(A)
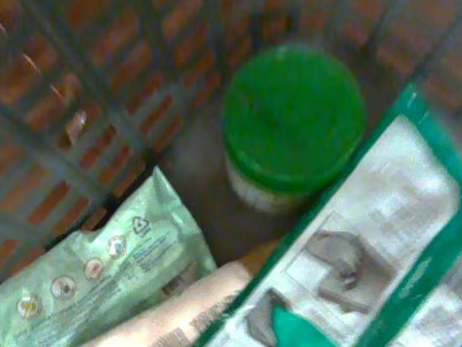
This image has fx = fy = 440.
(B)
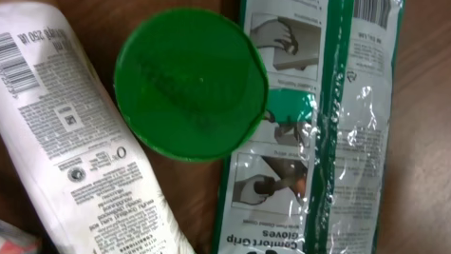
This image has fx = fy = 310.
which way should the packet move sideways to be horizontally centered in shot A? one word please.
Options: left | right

right

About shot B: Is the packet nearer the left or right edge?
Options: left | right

right

